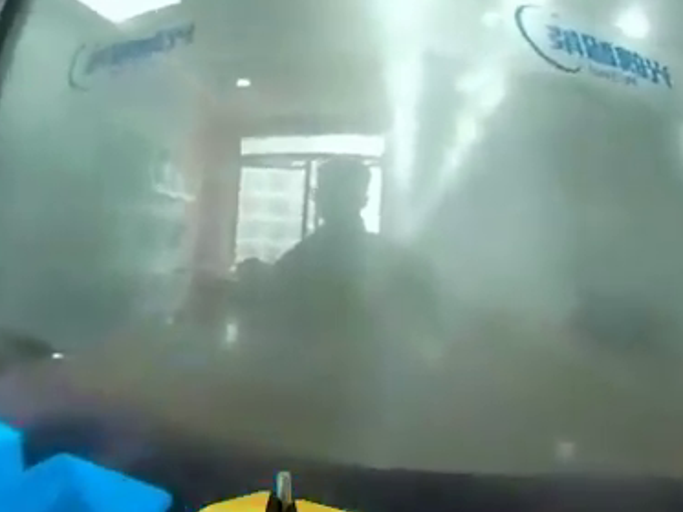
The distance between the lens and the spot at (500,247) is 38.1 centimeters.
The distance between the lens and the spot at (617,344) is 35.9 centimeters.
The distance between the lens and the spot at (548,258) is 37.4 centimeters.
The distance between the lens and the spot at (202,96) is 42.6 centimeters.
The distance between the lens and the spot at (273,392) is 41.2 centimeters.
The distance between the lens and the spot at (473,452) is 38.2 centimeters.
